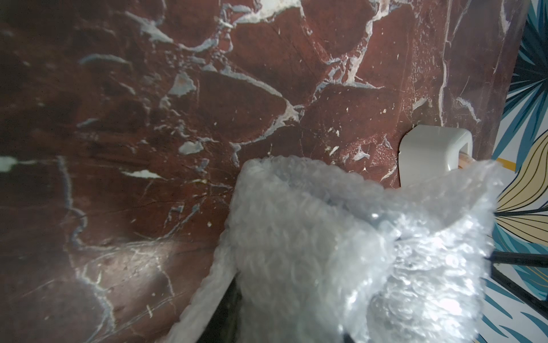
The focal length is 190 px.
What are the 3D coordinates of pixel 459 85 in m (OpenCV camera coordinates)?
(0.271, -0.116, 0.278)

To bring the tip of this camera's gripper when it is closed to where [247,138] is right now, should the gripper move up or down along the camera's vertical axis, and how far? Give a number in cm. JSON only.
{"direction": "up", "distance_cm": 7.1}

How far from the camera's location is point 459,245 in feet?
0.274

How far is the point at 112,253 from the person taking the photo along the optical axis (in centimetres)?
10.2

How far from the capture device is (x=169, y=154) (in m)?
0.107

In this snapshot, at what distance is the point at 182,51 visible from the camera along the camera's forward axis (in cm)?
10.2

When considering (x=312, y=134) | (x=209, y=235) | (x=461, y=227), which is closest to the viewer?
(x=461, y=227)

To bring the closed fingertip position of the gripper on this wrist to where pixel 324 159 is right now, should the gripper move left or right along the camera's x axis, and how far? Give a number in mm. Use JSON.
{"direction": "right", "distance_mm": 45}

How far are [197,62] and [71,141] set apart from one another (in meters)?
0.069

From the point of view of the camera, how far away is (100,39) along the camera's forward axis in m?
0.085

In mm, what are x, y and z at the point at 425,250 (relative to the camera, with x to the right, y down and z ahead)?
(65, 32, 82)

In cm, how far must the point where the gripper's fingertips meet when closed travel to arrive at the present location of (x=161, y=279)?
7.2

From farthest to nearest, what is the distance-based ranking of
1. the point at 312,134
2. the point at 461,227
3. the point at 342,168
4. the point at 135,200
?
the point at 342,168
the point at 312,134
the point at 135,200
the point at 461,227

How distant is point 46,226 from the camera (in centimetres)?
8.7

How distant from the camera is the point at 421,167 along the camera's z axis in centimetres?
21.0

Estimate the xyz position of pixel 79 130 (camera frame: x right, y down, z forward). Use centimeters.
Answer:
(-8.8, -1.7, 8.7)

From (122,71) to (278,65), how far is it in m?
0.088

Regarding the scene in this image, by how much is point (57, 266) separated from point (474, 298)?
197 mm

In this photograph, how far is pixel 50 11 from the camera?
0.252 ft

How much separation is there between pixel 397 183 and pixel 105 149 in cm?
28.1

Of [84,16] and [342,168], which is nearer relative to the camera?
[84,16]

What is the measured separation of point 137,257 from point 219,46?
0.122m

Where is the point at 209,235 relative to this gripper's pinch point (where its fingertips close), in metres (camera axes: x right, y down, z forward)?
(-0.042, -0.010, 0.032)

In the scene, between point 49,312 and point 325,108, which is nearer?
point 49,312

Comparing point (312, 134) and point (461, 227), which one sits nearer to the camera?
point (461, 227)

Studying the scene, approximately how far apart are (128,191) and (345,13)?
0.624ft

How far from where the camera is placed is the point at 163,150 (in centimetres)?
10.5
